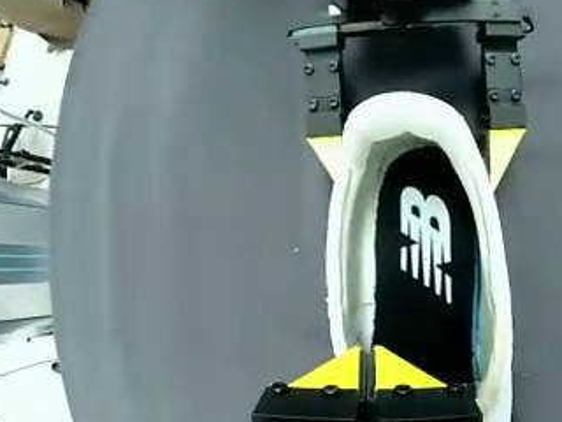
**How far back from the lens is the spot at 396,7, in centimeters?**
16.3 centimeters.

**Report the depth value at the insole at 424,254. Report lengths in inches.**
7.0 inches.

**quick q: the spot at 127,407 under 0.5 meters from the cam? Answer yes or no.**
Yes.

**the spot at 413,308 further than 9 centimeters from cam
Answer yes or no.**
Yes.

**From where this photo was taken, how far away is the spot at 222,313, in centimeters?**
27.3 centimeters.

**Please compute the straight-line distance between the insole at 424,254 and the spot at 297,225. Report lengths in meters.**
0.097 meters.

